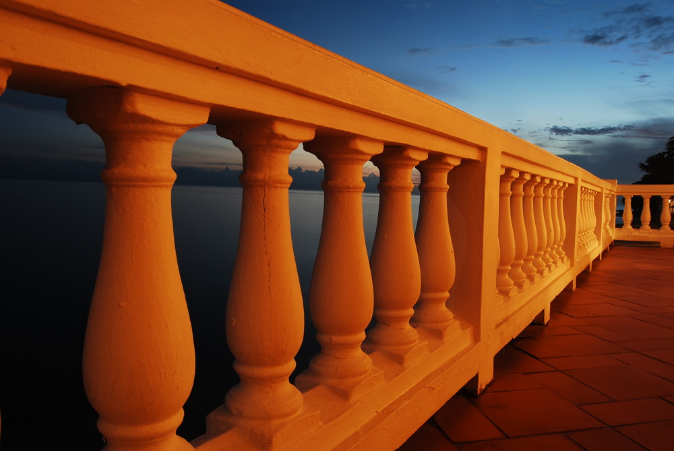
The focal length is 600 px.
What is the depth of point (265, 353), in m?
1.07
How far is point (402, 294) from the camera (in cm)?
144.3
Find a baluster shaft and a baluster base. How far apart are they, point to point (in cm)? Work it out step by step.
Baluster shaft: at (264, 276), depth: about 105.2 cm
Baluster base: at (339, 382), depth: about 127.0 cm
Offset across the image: about 27.6 cm
Depth offset = 127.0 - 105.2 = 21.8 cm
Straight-line distance = sqrt(offset across the image^2 + depth offset^2) = sqrt(27.6^2 + 21.8^2) = 35.2 cm
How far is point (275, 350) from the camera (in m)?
1.08
